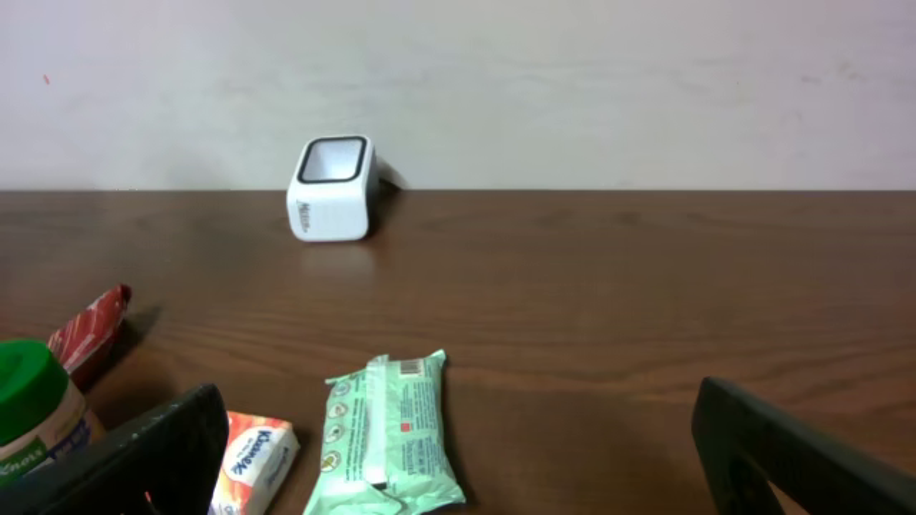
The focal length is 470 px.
the move, not forward, that aims the claw at the pale green packet? -> Left 3.4 cm; down 12.9 cm.
